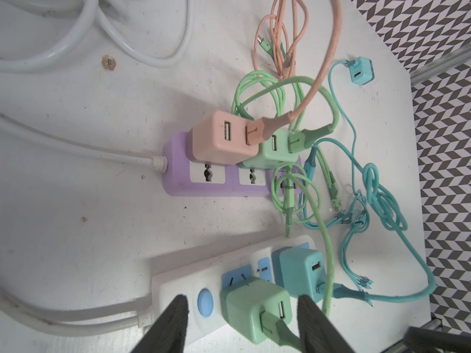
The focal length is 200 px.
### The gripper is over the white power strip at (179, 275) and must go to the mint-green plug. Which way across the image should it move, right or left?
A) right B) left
A

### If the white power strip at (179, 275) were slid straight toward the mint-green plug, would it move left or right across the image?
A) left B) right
B

